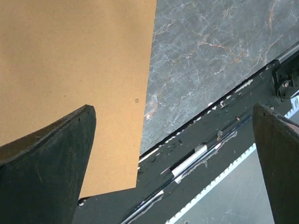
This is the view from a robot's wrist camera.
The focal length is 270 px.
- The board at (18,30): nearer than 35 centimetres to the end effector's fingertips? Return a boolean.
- True
